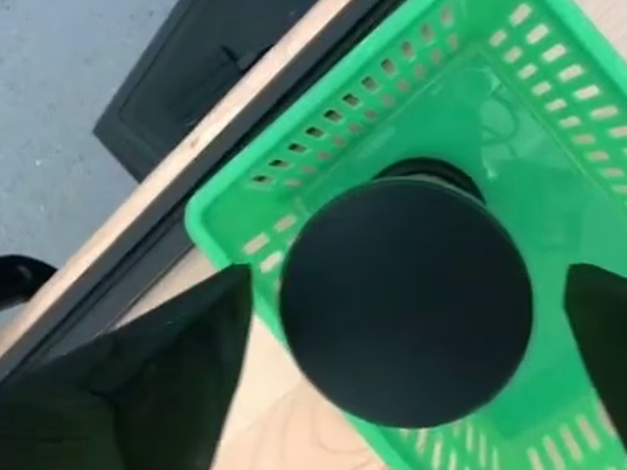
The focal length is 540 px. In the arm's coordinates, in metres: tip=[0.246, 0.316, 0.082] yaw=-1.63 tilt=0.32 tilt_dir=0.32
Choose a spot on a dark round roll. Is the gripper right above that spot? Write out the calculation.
Dark round roll: at (406, 297)
Going straight down, the gripper lands at: (407, 282)
Gap right in the image ≈ 0.000 m
Gap up in the image ≈ 0.000 m
Image right, in the arm's axes = (cos(yaw), sin(yaw)) = (cos(-1.63), sin(-1.63)) = (-0.059, -0.998)
Image up, in the arm's axes = (-sin(yaw), cos(yaw)) = (0.998, -0.059)
Move = gap right * image right + gap up * image up = 0.000 * (-0.059, -0.998) + 0.000 * (0.998, -0.059) = (0.000, 0.000) m
Goal = tip + move = (0.246, 0.316) + (0.000, 0.000) = (0.246, 0.316) m
Length of the move = sqrt(0.000^2 + 0.000^2) = 0.000 m
Lined up (within 0.02 m)? 0.000 < 0.02, so yes
